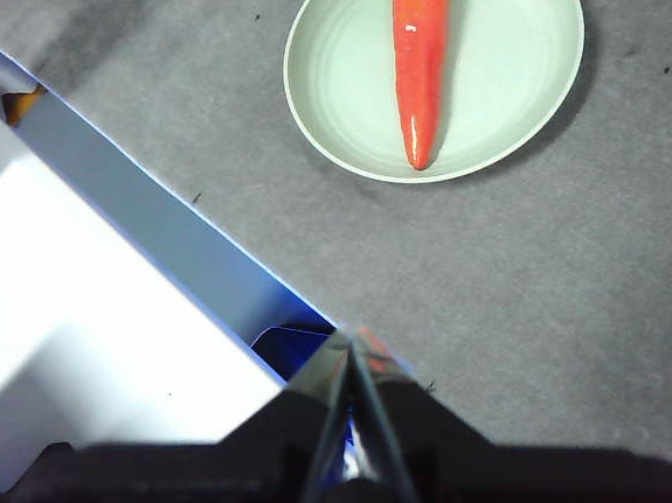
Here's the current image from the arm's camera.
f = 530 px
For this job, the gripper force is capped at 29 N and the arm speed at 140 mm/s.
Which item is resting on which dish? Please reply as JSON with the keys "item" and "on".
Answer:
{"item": "long red tapered object", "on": "pale green plate"}
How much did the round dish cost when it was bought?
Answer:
Can't tell from the photo.
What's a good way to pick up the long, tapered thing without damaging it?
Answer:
Grip gently across its middle.
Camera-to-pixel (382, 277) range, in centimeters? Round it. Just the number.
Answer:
34
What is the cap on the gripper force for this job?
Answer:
29 N
